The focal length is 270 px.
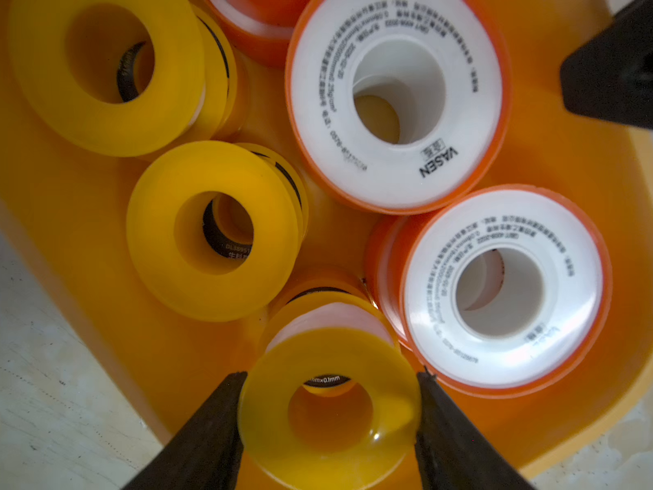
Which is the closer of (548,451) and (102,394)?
(548,451)

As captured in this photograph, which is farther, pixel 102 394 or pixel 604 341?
pixel 102 394

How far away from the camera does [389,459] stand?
0.288ft

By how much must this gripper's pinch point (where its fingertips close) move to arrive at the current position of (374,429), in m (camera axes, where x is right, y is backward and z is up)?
(0.016, 0.009, -0.006)

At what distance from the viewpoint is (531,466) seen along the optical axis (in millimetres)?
95

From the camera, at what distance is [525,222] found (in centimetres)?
9.0

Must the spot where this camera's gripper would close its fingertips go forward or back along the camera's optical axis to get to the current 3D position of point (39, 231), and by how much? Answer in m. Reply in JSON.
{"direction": "back", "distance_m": 0.021}

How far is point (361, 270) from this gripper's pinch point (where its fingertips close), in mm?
58

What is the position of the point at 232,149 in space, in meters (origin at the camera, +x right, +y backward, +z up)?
(-0.030, -0.086, 0.029)

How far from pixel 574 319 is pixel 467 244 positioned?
0.045 m

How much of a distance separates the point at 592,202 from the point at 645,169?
0.015 m

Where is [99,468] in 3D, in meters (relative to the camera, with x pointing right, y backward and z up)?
(-0.127, -0.155, -0.117)

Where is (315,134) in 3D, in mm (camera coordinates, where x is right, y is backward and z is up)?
(-3, -82, 32)

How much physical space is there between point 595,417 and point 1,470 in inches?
11.04

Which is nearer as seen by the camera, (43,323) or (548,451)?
(548,451)

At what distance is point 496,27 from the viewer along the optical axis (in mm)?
82

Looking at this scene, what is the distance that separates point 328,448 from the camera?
0.292ft

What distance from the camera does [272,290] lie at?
0.312 feet

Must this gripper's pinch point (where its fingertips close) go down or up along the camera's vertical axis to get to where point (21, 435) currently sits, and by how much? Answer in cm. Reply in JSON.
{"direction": "down", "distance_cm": 4.8}

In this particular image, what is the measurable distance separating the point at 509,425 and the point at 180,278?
0.130m

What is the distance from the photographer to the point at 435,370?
0.100 m

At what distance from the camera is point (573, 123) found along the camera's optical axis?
8.8 cm

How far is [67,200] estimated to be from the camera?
0.086 m

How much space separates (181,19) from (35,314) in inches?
5.99

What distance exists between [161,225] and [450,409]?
10.2cm
